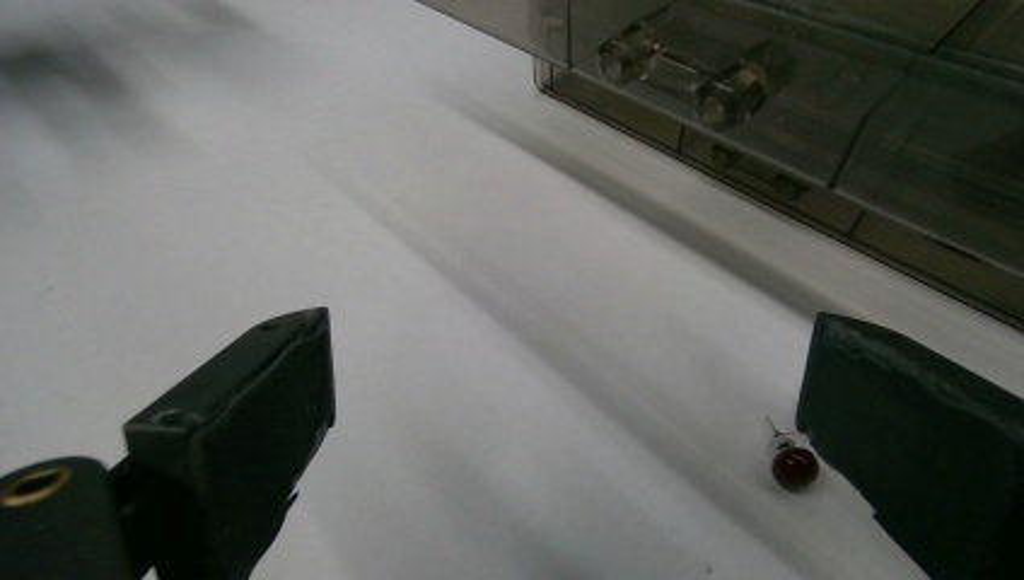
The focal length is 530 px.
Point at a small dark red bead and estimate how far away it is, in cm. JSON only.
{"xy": [795, 465], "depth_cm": 13.5}
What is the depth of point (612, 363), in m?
0.16
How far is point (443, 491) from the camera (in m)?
0.14
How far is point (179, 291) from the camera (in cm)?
19.7
